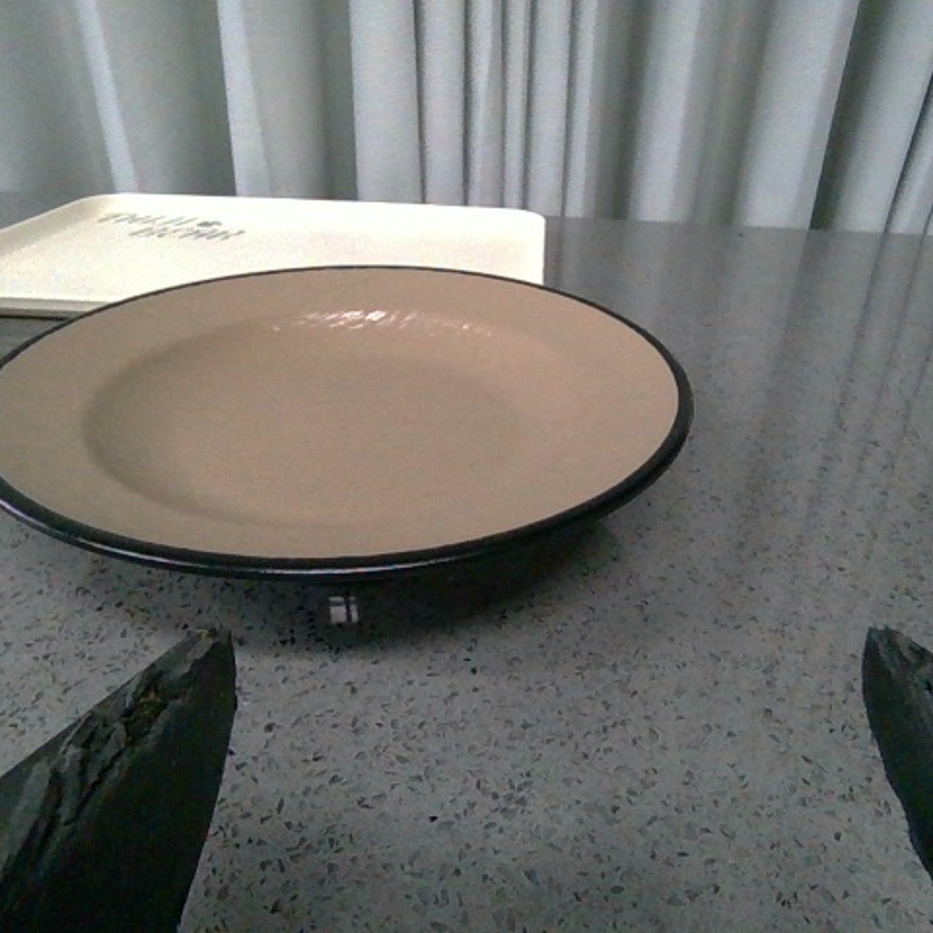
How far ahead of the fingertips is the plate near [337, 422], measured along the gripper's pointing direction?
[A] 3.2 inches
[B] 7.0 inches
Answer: [B] 7.0 inches
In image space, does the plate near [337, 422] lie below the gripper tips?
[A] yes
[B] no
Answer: [B] no
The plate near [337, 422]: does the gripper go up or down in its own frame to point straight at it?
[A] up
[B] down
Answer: [B] down
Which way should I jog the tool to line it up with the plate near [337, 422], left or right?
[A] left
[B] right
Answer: [A] left
